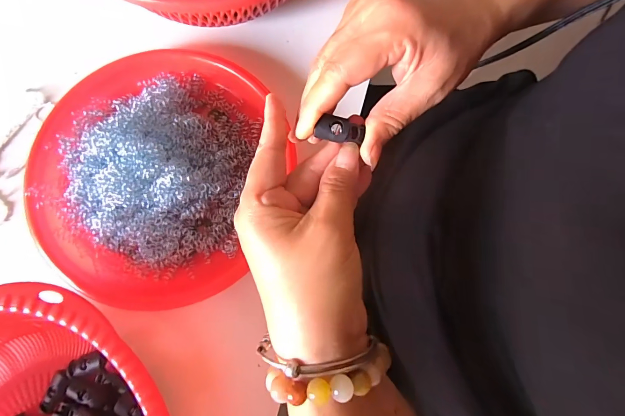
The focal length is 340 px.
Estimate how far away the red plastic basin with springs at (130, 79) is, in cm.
29.1
